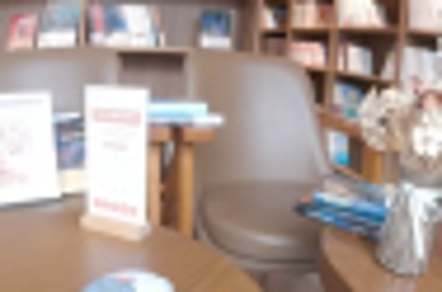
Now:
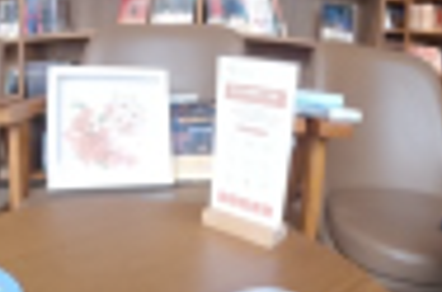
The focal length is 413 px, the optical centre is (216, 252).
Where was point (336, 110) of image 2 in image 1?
[199, 117]
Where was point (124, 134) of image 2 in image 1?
[15, 154]
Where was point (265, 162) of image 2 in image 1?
[128, 170]
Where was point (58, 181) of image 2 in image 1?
out of view
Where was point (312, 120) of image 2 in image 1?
[178, 127]
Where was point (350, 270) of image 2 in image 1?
[206, 252]
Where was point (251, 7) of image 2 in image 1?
[132, 20]
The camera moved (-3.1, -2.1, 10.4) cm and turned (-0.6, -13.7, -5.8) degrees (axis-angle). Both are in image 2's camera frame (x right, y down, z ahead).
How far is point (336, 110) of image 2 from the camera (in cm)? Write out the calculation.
Match in image 1: (199, 117)
Lens distortion: too large to triangulate
Estimated depth ≈ 75.3 cm
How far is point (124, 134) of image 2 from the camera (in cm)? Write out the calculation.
Match in image 1: (15, 154)
Lens distortion: too large to triangulate
Estimated depth ≈ 90.4 cm
